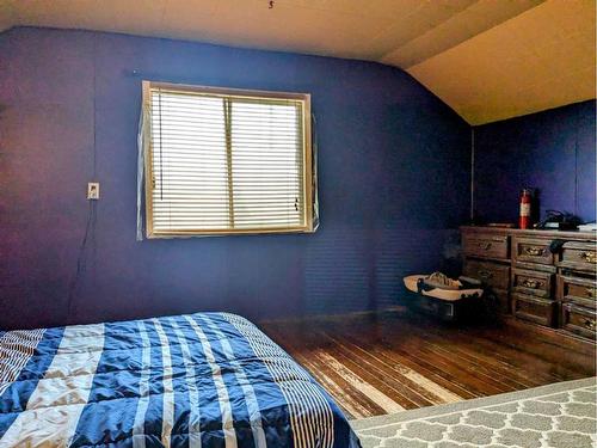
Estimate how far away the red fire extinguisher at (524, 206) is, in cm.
391.7
